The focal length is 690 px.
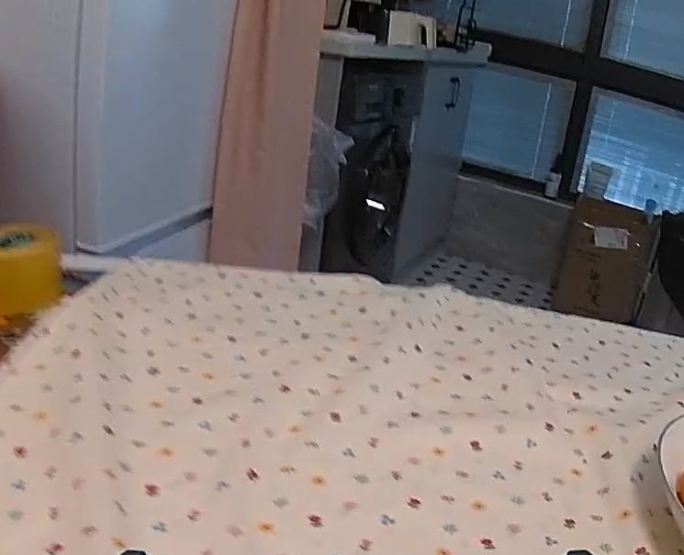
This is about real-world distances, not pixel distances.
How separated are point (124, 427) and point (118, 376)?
0.055 metres

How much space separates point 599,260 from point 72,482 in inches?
95.60

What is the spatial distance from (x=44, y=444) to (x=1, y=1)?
2.987 feet

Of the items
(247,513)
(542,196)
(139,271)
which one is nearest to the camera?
(247,513)

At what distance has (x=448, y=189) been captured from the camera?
280.9cm

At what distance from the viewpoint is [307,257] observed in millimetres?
1755

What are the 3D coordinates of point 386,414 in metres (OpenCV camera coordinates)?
(0.028, 0.086, 0.424)

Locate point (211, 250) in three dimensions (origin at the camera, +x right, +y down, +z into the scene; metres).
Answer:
(-0.255, -0.056, 1.330)

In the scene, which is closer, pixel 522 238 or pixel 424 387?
pixel 424 387

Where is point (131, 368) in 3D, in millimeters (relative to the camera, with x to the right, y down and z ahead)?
(-139, 57, 435)

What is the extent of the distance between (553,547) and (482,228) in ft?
8.836

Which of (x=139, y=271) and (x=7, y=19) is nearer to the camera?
(x=139, y=271)

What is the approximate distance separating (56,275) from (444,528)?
363 mm

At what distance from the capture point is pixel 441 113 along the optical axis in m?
2.475

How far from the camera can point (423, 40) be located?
2.081m

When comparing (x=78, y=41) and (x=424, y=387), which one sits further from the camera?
(x=78, y=41)

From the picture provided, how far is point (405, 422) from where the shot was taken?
0.417 metres

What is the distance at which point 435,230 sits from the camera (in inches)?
110.54

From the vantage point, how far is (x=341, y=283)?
61.6 cm

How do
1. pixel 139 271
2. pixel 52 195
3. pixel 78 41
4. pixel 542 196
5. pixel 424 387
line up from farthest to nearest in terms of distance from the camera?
pixel 542 196
pixel 52 195
pixel 78 41
pixel 139 271
pixel 424 387

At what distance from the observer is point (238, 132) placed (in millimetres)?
1272

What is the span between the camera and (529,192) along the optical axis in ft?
9.367

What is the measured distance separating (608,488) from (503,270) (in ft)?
8.573
